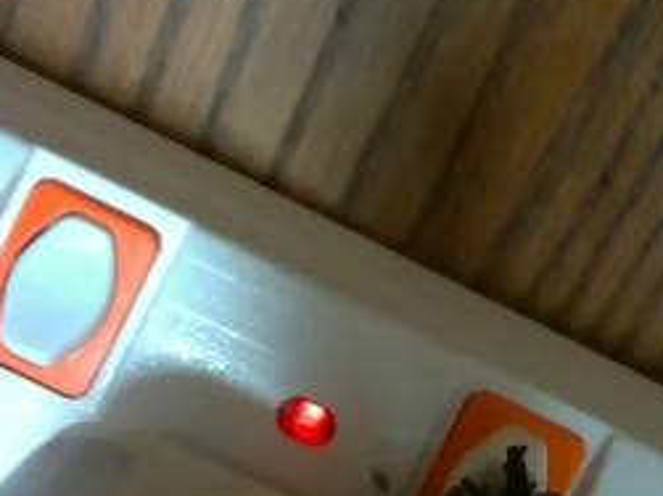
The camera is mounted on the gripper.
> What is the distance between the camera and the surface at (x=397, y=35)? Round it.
approx. 0.10 meters
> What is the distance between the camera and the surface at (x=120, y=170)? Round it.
approx. 0.10 meters
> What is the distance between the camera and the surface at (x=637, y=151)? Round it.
approx. 0.10 meters
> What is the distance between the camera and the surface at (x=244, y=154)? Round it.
approx. 0.12 meters
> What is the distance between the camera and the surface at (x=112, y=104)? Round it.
approx. 0.12 meters
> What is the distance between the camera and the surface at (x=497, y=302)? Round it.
approx. 0.11 meters
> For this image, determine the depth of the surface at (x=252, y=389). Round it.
approx. 0.10 meters
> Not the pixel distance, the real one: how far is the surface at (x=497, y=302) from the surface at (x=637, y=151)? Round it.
approx. 0.03 meters
